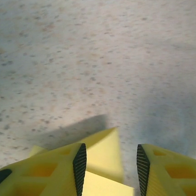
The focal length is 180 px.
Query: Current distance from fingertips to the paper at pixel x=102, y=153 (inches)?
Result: about 2.8in
